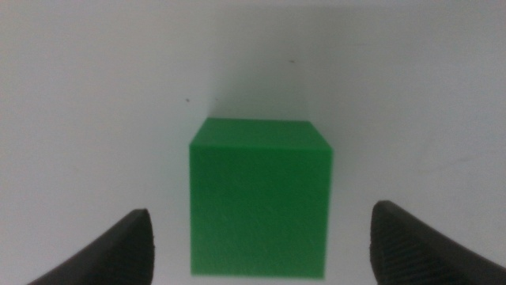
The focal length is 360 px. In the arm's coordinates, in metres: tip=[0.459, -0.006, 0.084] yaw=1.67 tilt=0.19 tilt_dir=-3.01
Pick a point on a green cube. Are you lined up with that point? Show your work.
Green cube: at (261, 161)
Spot straight below the gripper: (267, 219)
Gap right in the image: about -0.002 m
Gap up in the image: about 0.021 m
Image right, in the arm's axes = (cos(yaw), sin(yaw)) = (cos(1.67), sin(1.67)) = (-0.099, 0.995)
Image up, in the arm's axes = (-sin(yaw), cos(yaw)) = (-0.995, -0.099)
Move = gap right * image right + gap up * image up = -0.002 * (-0.099, 0.995) + 0.021 * (-0.995, -0.099) = (-0.021, -0.004) m
Target = tip + move = (0.459, -0.006) + (-0.021, -0.004) = (0.438, -0.010) m
Distance to move = sqrt((-0.021)^2 + (-0.004)^2) = 0.021 m
Lined up (within 0.02 m)? 0.021 >= 0.02, so no
